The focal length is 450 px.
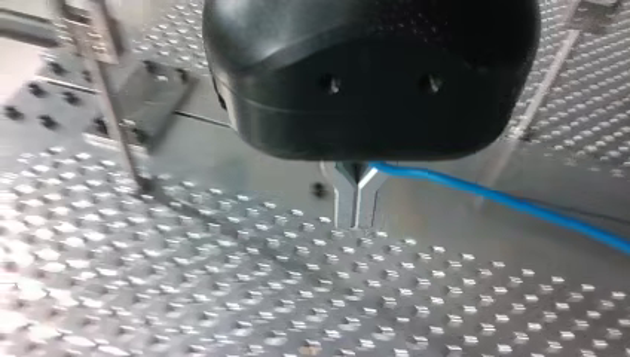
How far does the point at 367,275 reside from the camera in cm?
29.3

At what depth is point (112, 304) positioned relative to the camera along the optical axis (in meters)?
0.266

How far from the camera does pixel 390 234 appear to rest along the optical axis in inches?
12.48

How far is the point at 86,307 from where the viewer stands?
0.864 ft

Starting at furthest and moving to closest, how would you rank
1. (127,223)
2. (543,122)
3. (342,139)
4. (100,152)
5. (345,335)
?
(543,122) → (100,152) → (127,223) → (345,335) → (342,139)

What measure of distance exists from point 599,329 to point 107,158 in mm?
354

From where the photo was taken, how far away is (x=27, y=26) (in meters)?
0.470

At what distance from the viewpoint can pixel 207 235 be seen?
30.0 cm

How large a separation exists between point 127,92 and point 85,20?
0.512 feet

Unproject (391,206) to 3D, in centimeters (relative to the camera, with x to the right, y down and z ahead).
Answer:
(5.4, 1.3, 33.4)

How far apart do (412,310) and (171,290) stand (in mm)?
148

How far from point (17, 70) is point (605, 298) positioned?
21.81 inches

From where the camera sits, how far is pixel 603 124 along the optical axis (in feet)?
1.390

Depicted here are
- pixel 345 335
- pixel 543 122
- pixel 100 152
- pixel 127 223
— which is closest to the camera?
pixel 345 335

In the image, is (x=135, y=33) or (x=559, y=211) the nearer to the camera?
(x=559, y=211)

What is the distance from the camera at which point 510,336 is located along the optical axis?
10.87 inches

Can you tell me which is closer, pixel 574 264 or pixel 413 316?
pixel 413 316

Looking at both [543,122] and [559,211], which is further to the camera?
[543,122]

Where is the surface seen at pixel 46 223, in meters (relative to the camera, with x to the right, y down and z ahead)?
(-0.176, 0.023, 0.294)

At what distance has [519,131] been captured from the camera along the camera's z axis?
0.397 meters

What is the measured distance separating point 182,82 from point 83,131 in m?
0.089

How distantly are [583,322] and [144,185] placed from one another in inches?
12.04

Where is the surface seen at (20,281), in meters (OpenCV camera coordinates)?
(-0.178, 0.056, 0.269)
